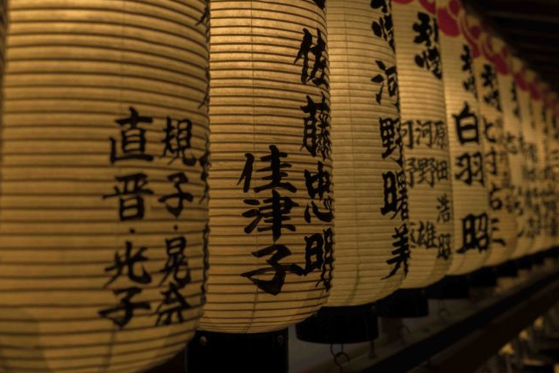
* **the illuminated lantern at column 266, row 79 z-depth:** 854 millimeters
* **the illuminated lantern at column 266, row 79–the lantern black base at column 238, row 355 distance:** 309 millimeters
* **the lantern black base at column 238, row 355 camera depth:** 924 millimeters
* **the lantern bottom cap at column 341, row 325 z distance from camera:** 1162 millimeters
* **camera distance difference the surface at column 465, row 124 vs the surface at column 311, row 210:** 613 millimeters
